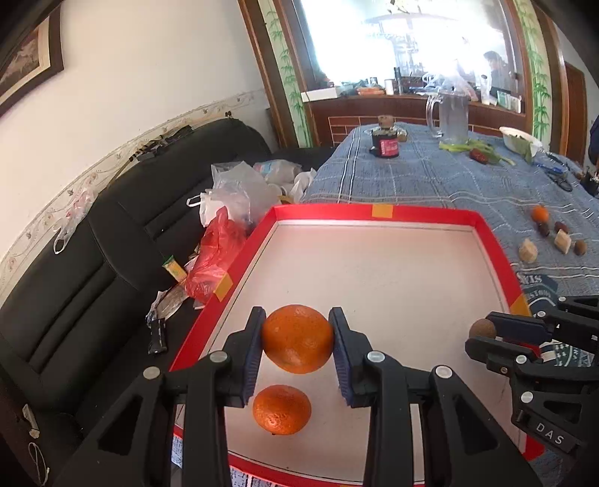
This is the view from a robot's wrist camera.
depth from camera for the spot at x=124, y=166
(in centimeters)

78.4 cm

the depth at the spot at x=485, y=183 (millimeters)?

285 mm

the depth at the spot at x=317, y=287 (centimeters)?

20.3 cm

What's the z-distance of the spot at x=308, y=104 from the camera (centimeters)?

111.4 cm

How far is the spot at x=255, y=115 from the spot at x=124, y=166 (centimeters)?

96.3 cm

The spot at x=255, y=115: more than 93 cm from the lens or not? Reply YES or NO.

YES

